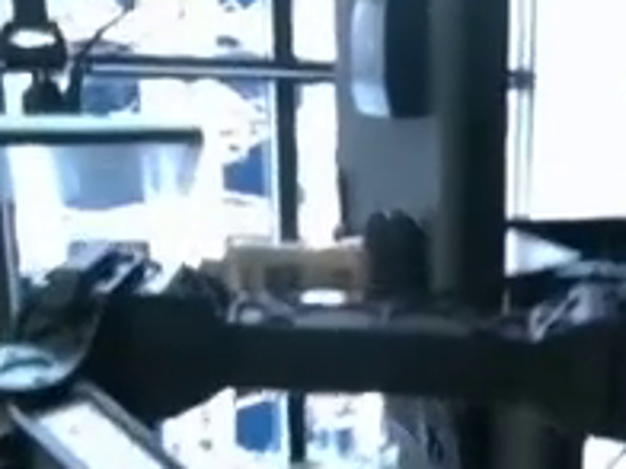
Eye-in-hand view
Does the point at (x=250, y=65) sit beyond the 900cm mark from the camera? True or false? False.
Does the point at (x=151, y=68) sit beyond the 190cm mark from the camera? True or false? True.
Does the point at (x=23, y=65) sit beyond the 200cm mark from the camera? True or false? False.
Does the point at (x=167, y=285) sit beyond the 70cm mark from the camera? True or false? False.
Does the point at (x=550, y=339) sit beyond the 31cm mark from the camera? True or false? True.
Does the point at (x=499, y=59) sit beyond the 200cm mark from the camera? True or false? False.
